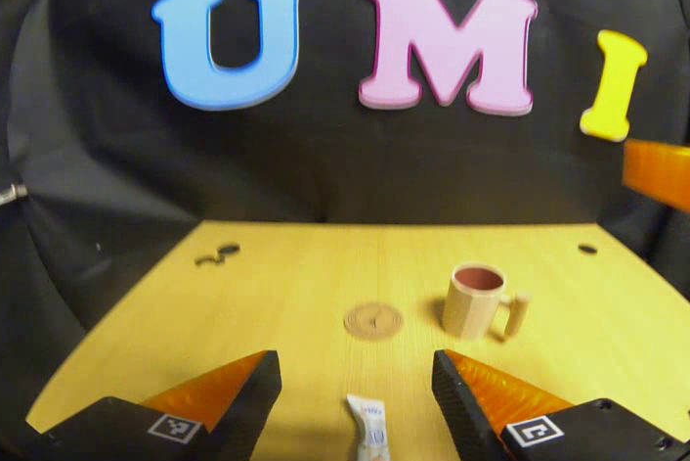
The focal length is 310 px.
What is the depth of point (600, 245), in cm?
68.5
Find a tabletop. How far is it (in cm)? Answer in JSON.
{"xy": [283, 287], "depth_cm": 53.1}
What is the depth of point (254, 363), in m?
0.126
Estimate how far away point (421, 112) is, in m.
0.559
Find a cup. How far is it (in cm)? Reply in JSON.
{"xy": [474, 301], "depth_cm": 37.9}
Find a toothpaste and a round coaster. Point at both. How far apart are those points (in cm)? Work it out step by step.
Toothpaste: pixel (371, 450), depth: about 24.2 cm
Round coaster: pixel (373, 320), depth: about 46.2 cm
Offset in the image plane: about 9.5 cm
Depth offset = 46.2 - 24.2 = 22.0 cm
Straight-line distance = sqrt(offset in the image plane^2 + depth offset^2) = sqrt(9.5^2 + 22.0^2) = 24.0 cm
